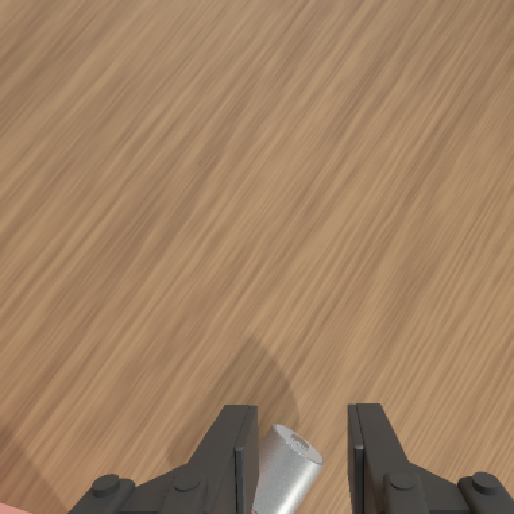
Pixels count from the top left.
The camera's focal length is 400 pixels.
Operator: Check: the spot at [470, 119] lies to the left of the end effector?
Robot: No
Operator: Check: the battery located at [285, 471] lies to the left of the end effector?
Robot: Yes
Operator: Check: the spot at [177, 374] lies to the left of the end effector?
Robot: Yes
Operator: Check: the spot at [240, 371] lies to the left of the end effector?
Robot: Yes
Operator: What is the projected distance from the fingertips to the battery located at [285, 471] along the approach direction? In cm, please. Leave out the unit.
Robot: 7.3
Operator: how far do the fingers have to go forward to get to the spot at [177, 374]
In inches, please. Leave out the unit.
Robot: 3.3
